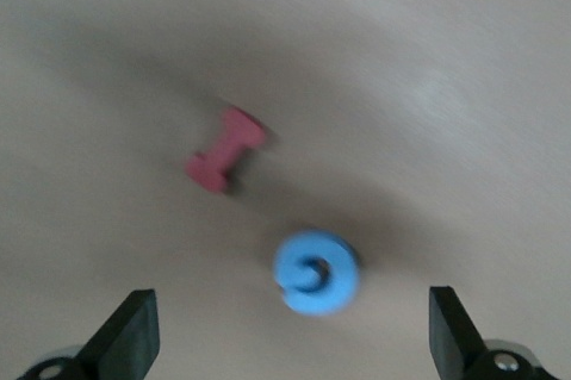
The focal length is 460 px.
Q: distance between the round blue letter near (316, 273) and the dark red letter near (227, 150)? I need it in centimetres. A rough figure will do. About 6cm apart.
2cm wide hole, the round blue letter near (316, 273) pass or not no
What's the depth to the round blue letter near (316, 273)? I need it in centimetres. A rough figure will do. The camera is 19cm from the round blue letter near (316, 273).
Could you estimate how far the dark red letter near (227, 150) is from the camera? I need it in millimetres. Roughly 177mm.
